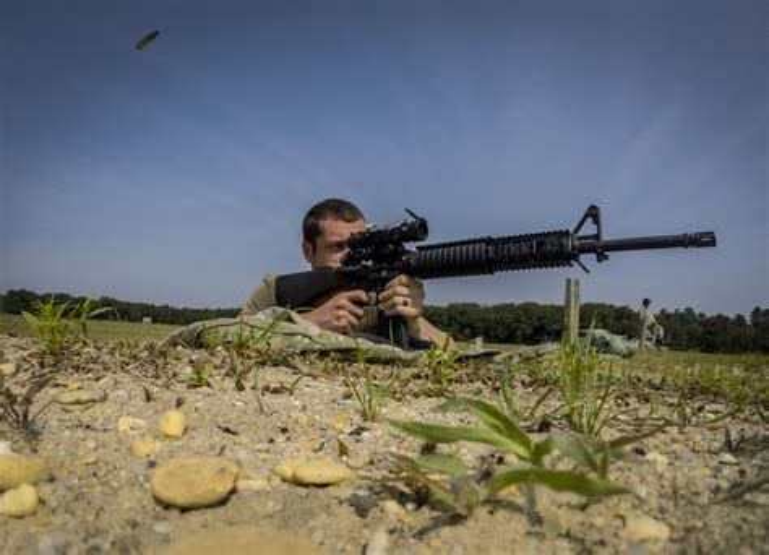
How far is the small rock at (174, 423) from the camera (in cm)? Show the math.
Edges: (172, 409), (172, 438)
Actual size ≈ 2.5 cm
Apparent size = 438 - 409 = 29 px
Focal length ≈ 410 px
Depth = focal length * actual size / apparent size = 410 * 2.5 / 29 = 35.3 cm
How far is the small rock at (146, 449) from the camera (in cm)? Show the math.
Edges: (131, 450), (161, 445)
Actual size ≈ 2.4 cm
Apparent size = sqrt((161 - 131)^2 + (450 - 445)^2) = 30 px
Depth = focal length * actual size / apparent size = 410 * 2.4 / 30 = 32.8 cm
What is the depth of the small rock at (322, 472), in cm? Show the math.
Edges: (292, 475), (353, 471)
Actual size ≈ 4.3 cm
Apparent size = sqrt((353 - 292)^2 + (475 - 471)^2) = 61 px
Depth = focal length * actual size / apparent size = 410 * 4.3 / 61 = 28.9 cm
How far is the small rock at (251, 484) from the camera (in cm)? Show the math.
Edges: (236, 485), (269, 484)
Actual size ≈ 2.3 cm
Apparent size = sqrt((269 - 236)^2 + (485 - 484)^2) = 33 px
Depth = focal length * actual size / apparent size = 410 * 2.3 / 33 = 28.6 cm
